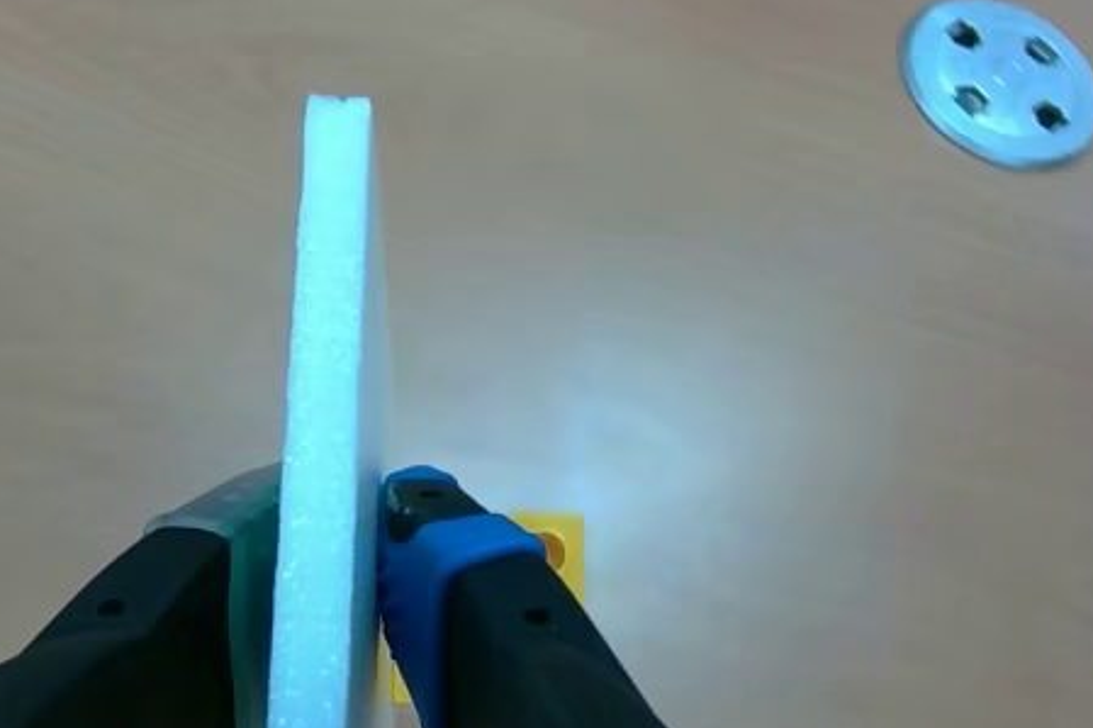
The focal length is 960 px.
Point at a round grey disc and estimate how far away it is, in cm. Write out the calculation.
Position in the image: (999, 81)
Edge pixels: (914, 24), (1092, 143)
Apparent span = sqrt((1092 - 914)**2 + (143 - 24)**2) = 214 px
Actual span ~ 7.6 cm
Distance from the camera = focal length * actual span / apparent span = 960 * 7.6 / 214 = 34.1 cm
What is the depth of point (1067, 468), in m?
0.288
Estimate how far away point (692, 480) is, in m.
0.269
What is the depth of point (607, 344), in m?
0.280
